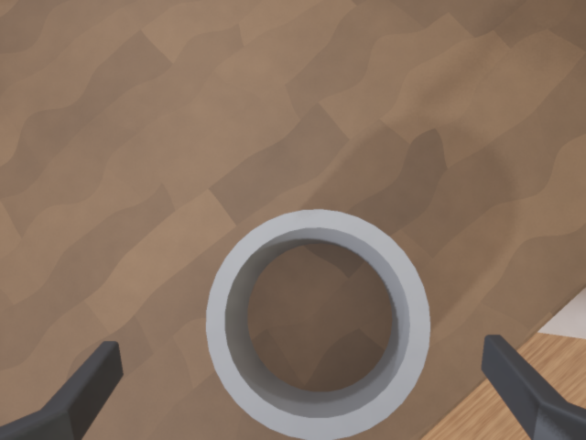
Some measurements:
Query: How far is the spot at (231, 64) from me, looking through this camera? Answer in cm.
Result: 24.8
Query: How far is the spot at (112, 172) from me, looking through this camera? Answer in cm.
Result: 24.0
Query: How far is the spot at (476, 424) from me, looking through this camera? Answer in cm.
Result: 81.5
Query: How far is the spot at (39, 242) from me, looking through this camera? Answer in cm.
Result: 23.6
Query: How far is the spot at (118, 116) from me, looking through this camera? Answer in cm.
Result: 24.7
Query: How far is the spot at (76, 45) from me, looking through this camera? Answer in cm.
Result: 26.0
